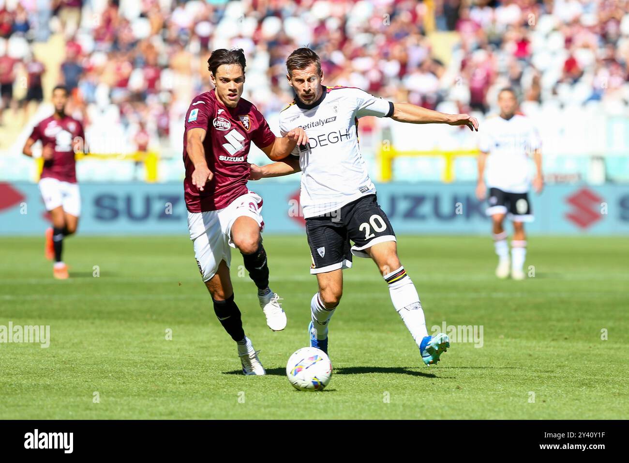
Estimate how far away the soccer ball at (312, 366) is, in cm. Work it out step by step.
Edges: (286, 368), (332, 368)
Actual span ≈ 30.5 cm
Apparent span = 332 - 286 = 46 px
Focal length ≈ 1050 px
Depth = focal length * actual span / apparent span = 1050 * 30.5 / 46 = 696.2 cm
